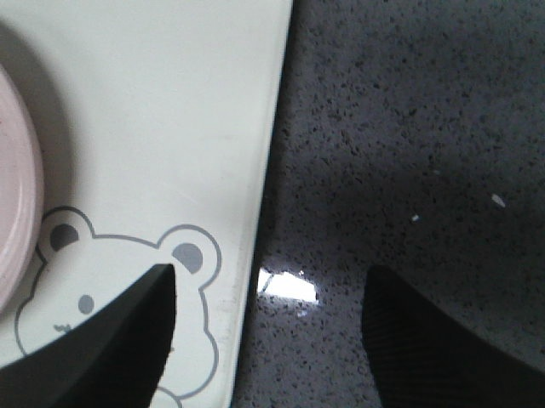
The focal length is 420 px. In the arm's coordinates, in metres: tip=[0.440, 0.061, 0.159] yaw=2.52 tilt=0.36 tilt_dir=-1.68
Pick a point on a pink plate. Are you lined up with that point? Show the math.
Pink plate: pixel (21, 182)
Spot straight below the gripper: (302, 242)
Gap right in the picture: about -0.151 m
Gap up in the picture: about 0.026 m
Picture right, in the arm's axes = (cos(yaw), sin(yaw)) = (cos(2.52), sin(2.52)) = (-0.813, 0.582)
Picture up, in the arm's axes = (-sin(yaw), cos(yaw)) = (-0.582, -0.813)
Move = gap right * picture right + gap up * picture up = -0.151 * (-0.813, 0.582) + 0.026 * (-0.582, -0.813) = (0.108, -0.109) m
New position = tip + move = (0.440, 0.061) + (0.108, -0.109) = (0.548, -0.048) m
Length of the move = sqrt(0.108^2 + (-0.109)^2) = 0.153 m
Lined up (within 0.02 m)? 0.153 >= 0.02, so no
